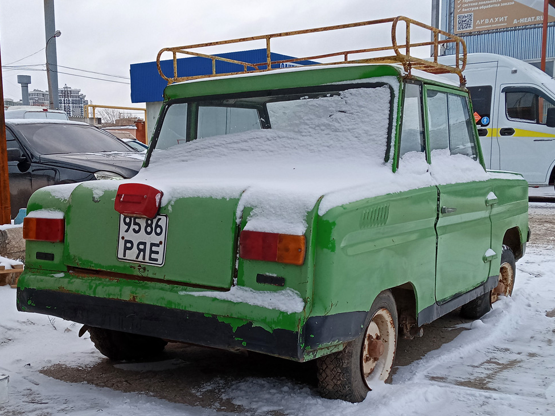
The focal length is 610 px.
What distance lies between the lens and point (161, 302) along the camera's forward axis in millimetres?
2866

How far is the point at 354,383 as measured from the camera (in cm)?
297

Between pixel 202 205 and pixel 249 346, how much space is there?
68cm

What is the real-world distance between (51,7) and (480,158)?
69.7 feet

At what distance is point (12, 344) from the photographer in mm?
3990

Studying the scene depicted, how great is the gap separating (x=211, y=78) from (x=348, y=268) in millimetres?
1759

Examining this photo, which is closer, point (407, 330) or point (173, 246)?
point (173, 246)

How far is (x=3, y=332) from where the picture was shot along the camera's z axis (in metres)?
4.10

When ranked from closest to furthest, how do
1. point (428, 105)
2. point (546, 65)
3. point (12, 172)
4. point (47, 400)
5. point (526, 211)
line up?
point (47, 400) < point (428, 105) < point (526, 211) < point (12, 172) < point (546, 65)

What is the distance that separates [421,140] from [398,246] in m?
0.79

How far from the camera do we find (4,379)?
2094 millimetres

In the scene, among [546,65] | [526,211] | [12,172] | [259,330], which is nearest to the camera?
[259,330]

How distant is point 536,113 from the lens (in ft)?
39.1

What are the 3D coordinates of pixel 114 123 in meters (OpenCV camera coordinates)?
(-12.43, -6.47, 46.90)

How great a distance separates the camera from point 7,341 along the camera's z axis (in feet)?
13.2

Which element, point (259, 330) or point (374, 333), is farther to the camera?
point (374, 333)

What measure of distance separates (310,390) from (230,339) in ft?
2.44

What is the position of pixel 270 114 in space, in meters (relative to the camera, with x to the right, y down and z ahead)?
(-0.04, -0.55, 3.63)

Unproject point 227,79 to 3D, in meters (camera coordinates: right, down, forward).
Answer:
(-0.31, -0.79, 3.76)

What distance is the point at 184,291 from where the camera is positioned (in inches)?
112

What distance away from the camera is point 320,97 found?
11.5 ft

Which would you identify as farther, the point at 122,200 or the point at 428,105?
the point at 428,105

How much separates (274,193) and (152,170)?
1.39 m
